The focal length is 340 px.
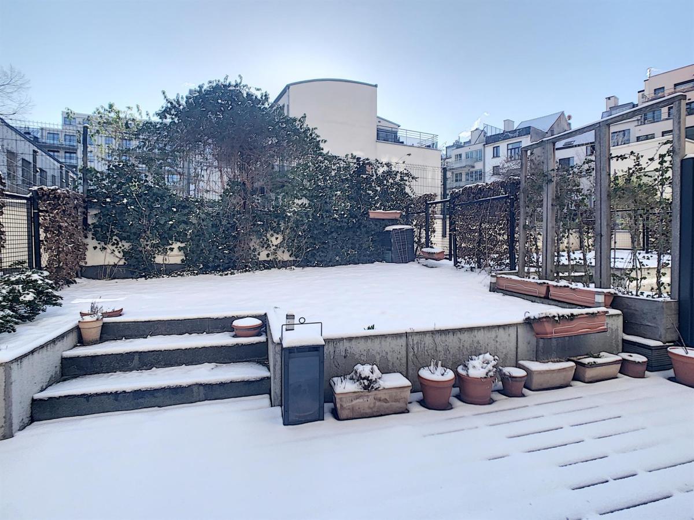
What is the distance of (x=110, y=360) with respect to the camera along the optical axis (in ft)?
9.58

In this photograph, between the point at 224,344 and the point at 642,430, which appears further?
the point at 224,344

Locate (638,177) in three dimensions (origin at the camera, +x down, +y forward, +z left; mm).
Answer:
(-901, 3730, -3191)

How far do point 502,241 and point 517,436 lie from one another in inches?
193

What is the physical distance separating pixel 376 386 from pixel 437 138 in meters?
18.9

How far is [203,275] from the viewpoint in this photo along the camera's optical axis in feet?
22.7

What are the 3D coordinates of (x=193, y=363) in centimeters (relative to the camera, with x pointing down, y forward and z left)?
(93, 306, 138)

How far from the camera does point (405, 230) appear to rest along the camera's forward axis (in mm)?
8508

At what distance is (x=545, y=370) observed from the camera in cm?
293

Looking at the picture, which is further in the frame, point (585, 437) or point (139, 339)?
point (139, 339)

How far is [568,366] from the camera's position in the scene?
2994mm

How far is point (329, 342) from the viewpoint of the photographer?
272cm

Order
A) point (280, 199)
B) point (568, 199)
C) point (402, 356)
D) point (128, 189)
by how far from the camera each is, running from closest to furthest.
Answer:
point (402, 356)
point (568, 199)
point (128, 189)
point (280, 199)

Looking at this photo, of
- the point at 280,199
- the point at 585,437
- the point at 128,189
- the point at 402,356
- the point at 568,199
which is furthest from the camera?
the point at 280,199

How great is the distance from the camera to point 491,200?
21.6 ft

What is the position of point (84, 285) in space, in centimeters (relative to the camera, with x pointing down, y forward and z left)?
(44, 577, 445)

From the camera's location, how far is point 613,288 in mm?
3965

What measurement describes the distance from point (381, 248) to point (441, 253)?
1.64 meters

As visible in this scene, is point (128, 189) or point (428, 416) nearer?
point (428, 416)

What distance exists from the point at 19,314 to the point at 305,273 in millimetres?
4559

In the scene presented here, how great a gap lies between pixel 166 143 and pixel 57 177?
12.4ft

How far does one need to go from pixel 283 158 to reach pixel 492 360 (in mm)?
6399

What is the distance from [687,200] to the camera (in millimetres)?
3244
